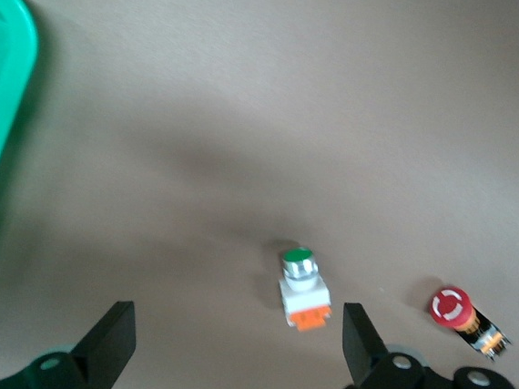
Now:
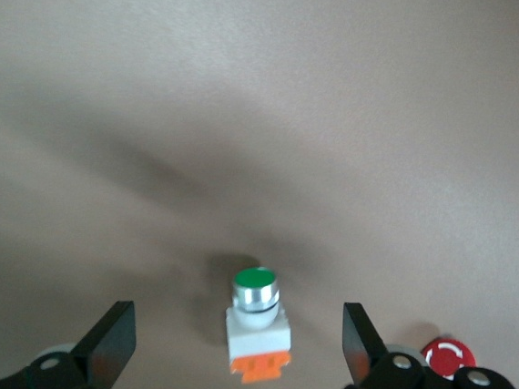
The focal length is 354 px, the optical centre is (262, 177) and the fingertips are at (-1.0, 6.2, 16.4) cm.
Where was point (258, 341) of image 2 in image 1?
[306, 300]
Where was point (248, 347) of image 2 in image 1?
[299, 304]
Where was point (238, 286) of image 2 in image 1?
[286, 261]
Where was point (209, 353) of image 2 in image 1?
[270, 315]
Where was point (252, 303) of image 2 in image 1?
[298, 273]
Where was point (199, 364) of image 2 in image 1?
[264, 324]
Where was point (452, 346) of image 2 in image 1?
[453, 292]
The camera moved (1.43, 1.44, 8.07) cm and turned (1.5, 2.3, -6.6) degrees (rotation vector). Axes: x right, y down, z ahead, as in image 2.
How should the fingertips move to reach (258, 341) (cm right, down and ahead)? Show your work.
Same point in image 1: (306, 300)
Lens distortion: small
With the camera's turn undone = (306, 300) rotated by (-1.5, -2.3, 6.6) degrees = (277, 313)
Disparity in y = 313 − 341 = -28 px
Pixels from centre = 313 − 177 = 136 px
Depth = (focal length × move down − pixels from centre × move ahead) ÷ disparity = (354 × 1.44 − 136 × 8.07) ÷ (-28) = (509.76 − 1097.52) ÷ (-28) = -587.76 ÷ (-28) = 21.0 cm
Right of the camera = (x − centre x) × depth ÷ focal length = (258 − 262) × 21.0 ÷ 354 = -0.2 cm
Down from the camera = (y − centre y) × depth ÷ focal length = (341 − 177) × 21.0 ÷ 354 = 9.7 cm
From the fingertips = (right, down, depth) − fingertips = (-0.2, 9.7, 21.0) − (-1.0, 6.2, 16.4) = (0.8, 3.5, 4.6) cm
Between the fingers? no
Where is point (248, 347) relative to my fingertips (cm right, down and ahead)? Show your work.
Same point in image 1: (299, 304)
Lens distortion: small
With the camera's turn undone = (299, 304) rotated by (-1.5, -2.3, 6.6) degrees = (270, 317)
Disparity in y = 317 − 347 = -30 px
Pixels from centre = 317 − 177 = 140 px
Depth = (focal length × move down − pixels from centre × move ahead) ÷ disparity = (354 × 1.44 − 140 × 8.07) ÷ (-30) = (509.76 − 1129.8) ÷ (-30) = -620.04 ÷ (-30) = 20.7 cm
Right of the camera = (x − centre x) × depth ÷ focal length = (248 − 262) × 20.7 ÷ 354 = -0.8 cm
Down from the camera = (y − centre y) × depth ÷ focal length = (347 − 177) × 20.7 ÷ 354 = 9.9 cm
From the fingertips = (right, down, depth) − fingertips = (-0.8, 9.9, 20.7) − (-1.0, 6.2, 16.4) = (0.2, 3.7, 4.3) cm
Between the fingers? no
